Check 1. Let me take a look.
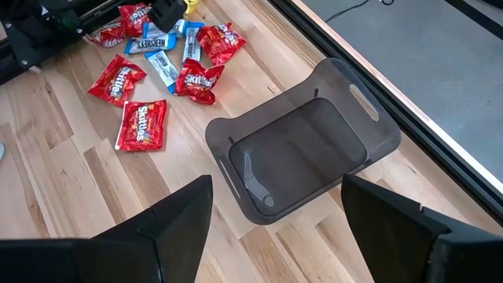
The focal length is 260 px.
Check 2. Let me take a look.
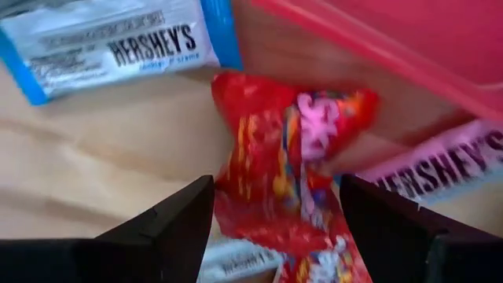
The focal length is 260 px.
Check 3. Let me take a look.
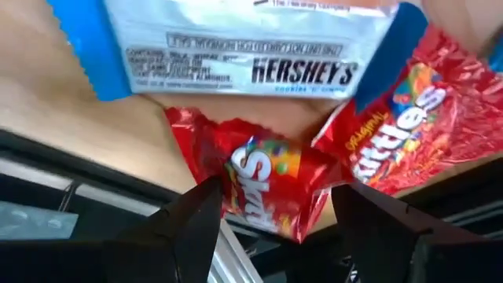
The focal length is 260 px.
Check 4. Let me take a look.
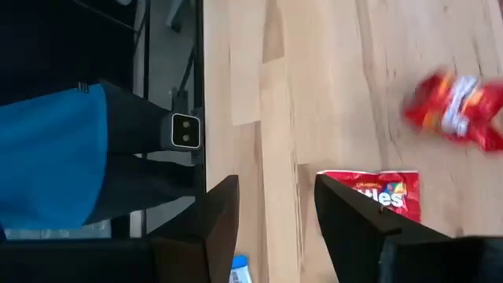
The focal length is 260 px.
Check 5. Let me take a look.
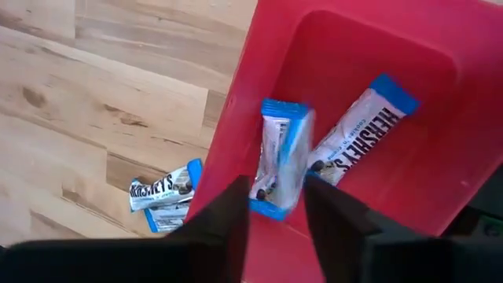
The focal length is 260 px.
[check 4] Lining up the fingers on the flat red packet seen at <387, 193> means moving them 10.0 cm right and 6.2 cm down.
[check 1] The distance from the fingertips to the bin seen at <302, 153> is 26.2 cm.
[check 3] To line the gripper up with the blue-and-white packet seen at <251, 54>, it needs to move 1.2 cm left.
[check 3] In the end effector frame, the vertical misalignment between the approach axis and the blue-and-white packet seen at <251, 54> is 5.3 cm up.
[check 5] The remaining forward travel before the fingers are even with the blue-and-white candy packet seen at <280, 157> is 5.4 cm.
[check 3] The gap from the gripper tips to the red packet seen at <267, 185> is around 1.7 cm.
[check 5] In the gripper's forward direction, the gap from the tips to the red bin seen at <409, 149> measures 6.7 cm.
